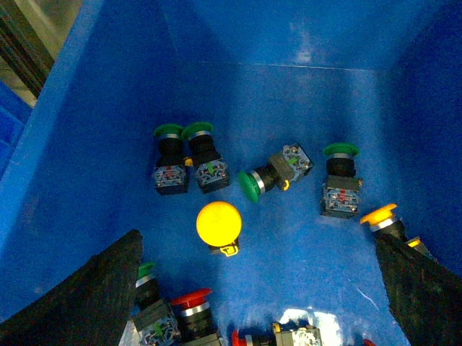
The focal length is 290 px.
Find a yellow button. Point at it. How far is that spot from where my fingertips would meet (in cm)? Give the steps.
Where the fingertips would meet: pixel (255, 236), depth: about 10.2 cm
Yellow button: pixel (219, 223), depth: about 24.1 cm
Ahead = object depth - fingertip depth = 24.1 - 10.2 = 13.9 cm
Right of the fingertips: about -1.8 cm
Down from the fingertips: about 1.9 cm
Straight-line distance = sqrt(ahead^2 + right^2 + down^2) = sqrt(13.9^2 + (-1.8)^2 + 1.9^2) = 14.1 cm
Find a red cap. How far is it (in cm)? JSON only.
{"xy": [193, 299], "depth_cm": 25.6}
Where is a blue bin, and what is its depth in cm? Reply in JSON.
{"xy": [362, 72], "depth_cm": 39.9}
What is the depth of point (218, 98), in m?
0.391
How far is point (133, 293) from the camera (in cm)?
9.5
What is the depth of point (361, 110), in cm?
37.4
